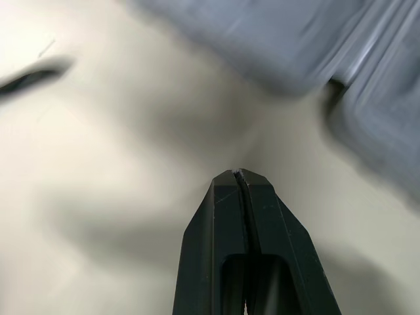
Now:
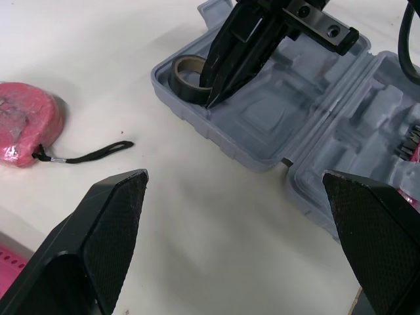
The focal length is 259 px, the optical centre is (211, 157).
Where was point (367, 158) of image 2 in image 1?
out of view
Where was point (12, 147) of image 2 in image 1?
out of view
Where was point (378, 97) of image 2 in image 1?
out of view
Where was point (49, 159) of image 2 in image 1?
out of view
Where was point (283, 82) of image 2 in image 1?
out of view
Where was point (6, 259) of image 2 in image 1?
out of view
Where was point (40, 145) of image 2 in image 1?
out of view
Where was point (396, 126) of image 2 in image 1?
out of view
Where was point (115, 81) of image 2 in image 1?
out of view
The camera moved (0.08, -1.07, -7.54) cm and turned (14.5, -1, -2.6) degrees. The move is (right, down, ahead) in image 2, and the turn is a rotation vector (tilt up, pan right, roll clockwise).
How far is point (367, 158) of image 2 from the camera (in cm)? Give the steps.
Same point in image 1: out of view, so can't triangulate
Depth by eye ≈ 20.3 cm
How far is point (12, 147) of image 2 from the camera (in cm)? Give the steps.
Same point in image 1: out of view, so can't triangulate
Depth by eye ≈ 16.1 cm
